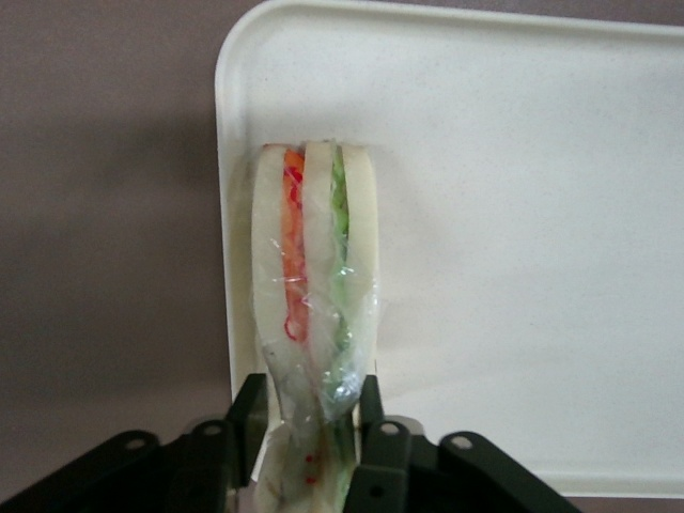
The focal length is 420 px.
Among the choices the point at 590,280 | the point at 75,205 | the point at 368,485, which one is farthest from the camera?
the point at 590,280

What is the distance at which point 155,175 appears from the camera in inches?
7.52

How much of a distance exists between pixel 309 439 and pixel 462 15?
0.562ft

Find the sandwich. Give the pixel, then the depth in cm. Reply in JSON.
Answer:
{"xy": [312, 290], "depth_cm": 13.6}

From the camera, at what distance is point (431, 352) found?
234 millimetres

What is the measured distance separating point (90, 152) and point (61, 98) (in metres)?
0.023

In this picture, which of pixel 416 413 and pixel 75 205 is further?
pixel 416 413

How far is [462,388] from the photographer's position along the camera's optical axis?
9.65 inches

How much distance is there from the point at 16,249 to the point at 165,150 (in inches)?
3.70

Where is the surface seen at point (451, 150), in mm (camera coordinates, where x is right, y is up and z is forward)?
(49, 51, 190)

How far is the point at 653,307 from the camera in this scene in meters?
0.226

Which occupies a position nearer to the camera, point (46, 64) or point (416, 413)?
point (46, 64)

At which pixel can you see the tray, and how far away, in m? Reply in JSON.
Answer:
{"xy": [513, 214], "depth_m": 0.203}

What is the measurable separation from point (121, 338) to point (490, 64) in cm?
22.9

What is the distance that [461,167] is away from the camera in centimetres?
19.3

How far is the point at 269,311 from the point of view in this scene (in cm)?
13.9

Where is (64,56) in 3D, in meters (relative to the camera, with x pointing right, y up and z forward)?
(-0.116, 0.085, 0.170)

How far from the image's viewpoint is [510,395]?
248 millimetres

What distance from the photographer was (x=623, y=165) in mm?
194
